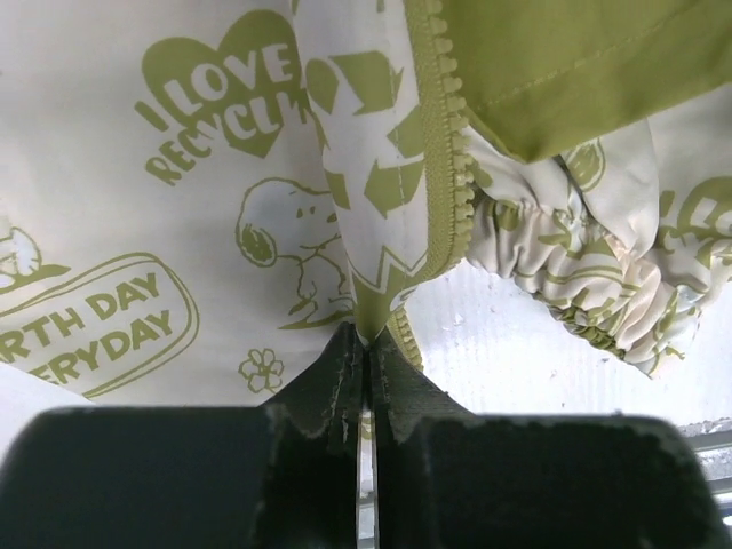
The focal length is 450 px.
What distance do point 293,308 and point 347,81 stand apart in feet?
0.23

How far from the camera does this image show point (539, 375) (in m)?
0.17

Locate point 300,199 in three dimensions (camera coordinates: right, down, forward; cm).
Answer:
(-1.8, -2.2, 12.4)

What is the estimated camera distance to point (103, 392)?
147 millimetres

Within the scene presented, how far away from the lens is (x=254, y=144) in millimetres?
117

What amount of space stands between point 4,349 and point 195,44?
110 millimetres

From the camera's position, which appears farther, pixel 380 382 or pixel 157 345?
pixel 157 345

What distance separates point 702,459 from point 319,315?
0.595 ft

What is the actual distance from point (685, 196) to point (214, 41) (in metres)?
0.13

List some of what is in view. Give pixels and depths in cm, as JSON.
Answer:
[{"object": "green zipper teeth", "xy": [448, 149], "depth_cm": 9.8}, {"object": "gathered elastic cuff", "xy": [578, 280], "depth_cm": 11.9}]

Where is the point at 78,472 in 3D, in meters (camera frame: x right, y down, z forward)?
(-0.020, 0.014, 0.031)

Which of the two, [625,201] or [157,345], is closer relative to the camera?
[625,201]

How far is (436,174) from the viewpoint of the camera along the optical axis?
100 millimetres

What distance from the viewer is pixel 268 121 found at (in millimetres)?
114

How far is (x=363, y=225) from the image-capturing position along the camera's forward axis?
0.10 m

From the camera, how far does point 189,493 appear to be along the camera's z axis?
3.0cm

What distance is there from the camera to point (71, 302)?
133 millimetres

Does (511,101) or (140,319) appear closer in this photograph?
(511,101)
